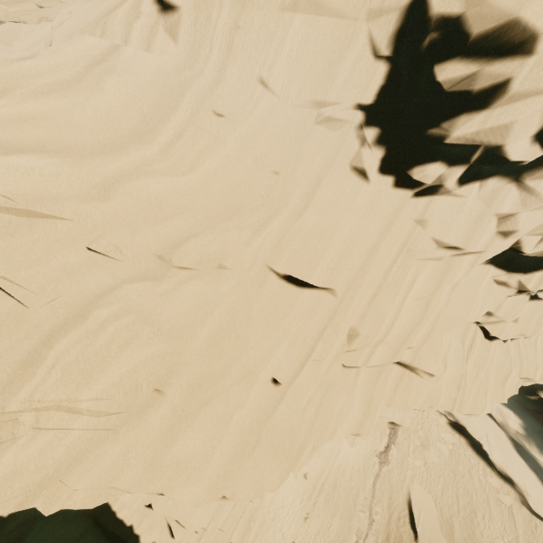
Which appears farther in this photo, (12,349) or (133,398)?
(133,398)

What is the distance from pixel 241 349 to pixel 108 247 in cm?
389

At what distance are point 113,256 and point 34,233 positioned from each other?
126cm

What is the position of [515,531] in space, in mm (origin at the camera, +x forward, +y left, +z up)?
(19688, -17688, -18857)

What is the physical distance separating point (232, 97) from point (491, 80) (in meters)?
6.08

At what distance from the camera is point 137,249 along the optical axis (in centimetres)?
550

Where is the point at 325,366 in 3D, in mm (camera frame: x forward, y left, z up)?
(8180, -1623, -2876)

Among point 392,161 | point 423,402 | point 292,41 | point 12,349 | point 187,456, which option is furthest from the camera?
point 423,402

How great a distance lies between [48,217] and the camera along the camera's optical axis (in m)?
4.85

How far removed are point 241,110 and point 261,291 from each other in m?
4.90

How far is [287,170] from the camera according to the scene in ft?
25.5

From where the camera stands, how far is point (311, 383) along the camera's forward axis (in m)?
7.74

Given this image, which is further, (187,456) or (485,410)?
(485,410)

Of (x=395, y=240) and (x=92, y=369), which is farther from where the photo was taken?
(x=395, y=240)

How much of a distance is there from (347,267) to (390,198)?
99.9 inches

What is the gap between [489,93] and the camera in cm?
635

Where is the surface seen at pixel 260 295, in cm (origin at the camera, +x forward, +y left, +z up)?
(779, 30, -69)

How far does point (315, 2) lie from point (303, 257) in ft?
20.5

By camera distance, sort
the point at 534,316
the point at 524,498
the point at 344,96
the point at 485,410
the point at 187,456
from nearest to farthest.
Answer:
the point at 187,456, the point at 344,96, the point at 485,410, the point at 534,316, the point at 524,498

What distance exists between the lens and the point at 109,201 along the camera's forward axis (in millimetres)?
5555

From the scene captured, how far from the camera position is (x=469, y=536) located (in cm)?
1925

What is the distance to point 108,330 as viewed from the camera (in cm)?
472

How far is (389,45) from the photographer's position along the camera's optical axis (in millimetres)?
7195
